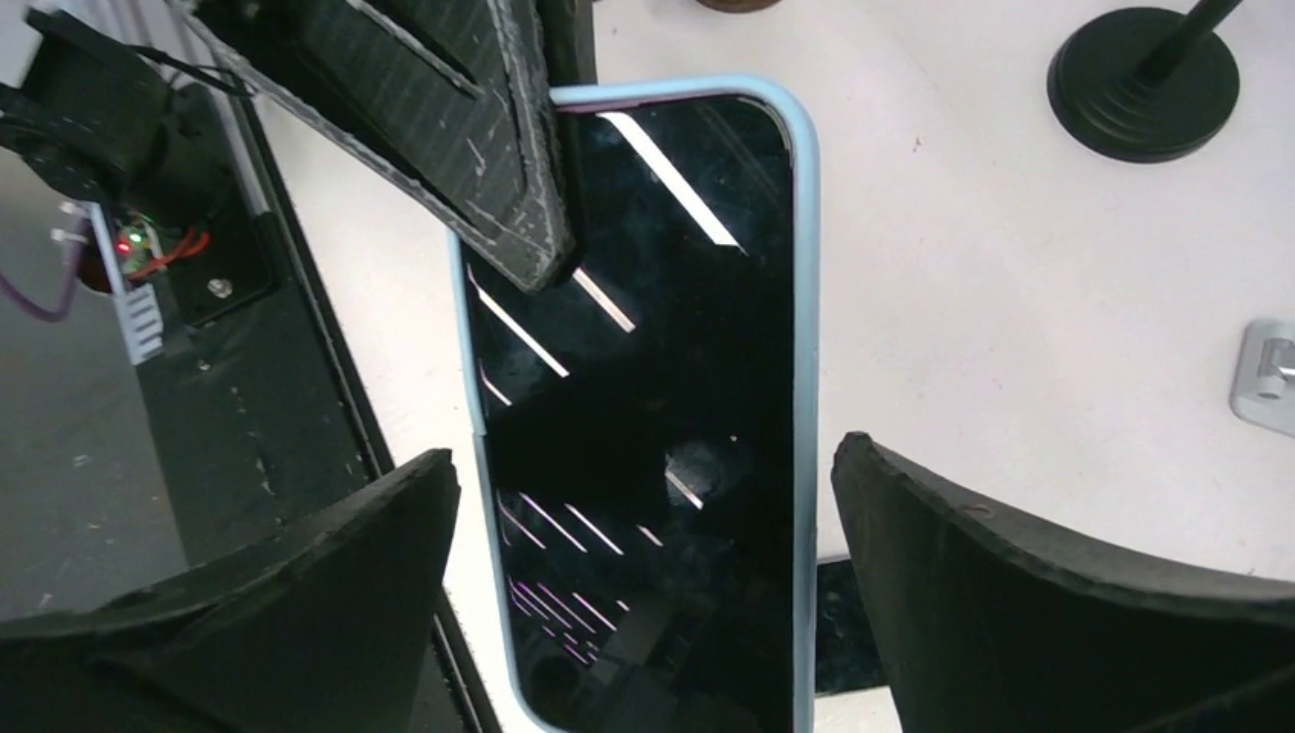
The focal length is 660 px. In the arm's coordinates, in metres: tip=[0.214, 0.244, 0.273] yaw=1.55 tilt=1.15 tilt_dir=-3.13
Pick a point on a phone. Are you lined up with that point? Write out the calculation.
Phone: pixel (640, 370)
Where the gripper would land if it went straight down: (642, 450)
Error right in the picture ≈ 0.001 m
Error up in the picture ≈ 0.014 m
Picture right, in the arm's axes = (cos(yaw), sin(yaw)) = (cos(1.55), sin(1.55)) = (0.021, 1.000)
Picture up, in the arm's axes = (-sin(yaw), cos(yaw)) = (-1.000, 0.021)
Move = error right × picture right + error up × picture up = 0.001 × (0.021, 1.000) + 0.014 × (-1.000, 0.021) = (-0.014, 0.001) m
Target = tip + move = (0.214, 0.244) + (-0.014, 0.001) = (0.200, 0.245) m
Length of the move = √((-0.014)² + 0.001²) = 0.014 m
Lined up (within 0.02 m)? 0.014 < 0.02, so yes
